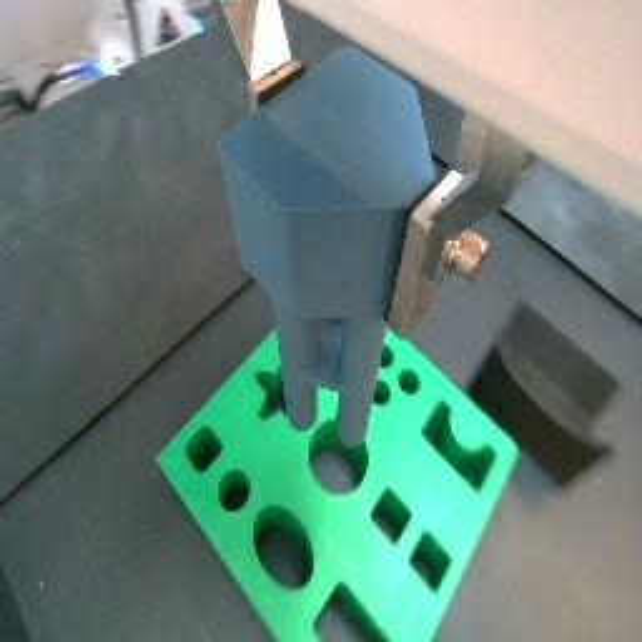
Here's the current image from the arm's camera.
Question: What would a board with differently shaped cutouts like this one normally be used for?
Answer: It is normally used for matching pieces to holes of the same shape and inserting them.

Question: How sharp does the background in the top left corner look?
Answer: Blurry and overexposed.

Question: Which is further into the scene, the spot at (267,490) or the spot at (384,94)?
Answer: spot at (267,490)

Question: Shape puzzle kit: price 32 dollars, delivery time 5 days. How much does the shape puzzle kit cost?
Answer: The shape puzzle kit costs 32 dollars.

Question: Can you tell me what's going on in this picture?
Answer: A metal gripper holds a blue-grey pronged piece above a green board with variously shaped holes, while a dark block with a curved side lies nearby on a grey surface.

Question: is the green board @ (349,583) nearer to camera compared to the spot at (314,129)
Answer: no

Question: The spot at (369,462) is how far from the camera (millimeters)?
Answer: 348

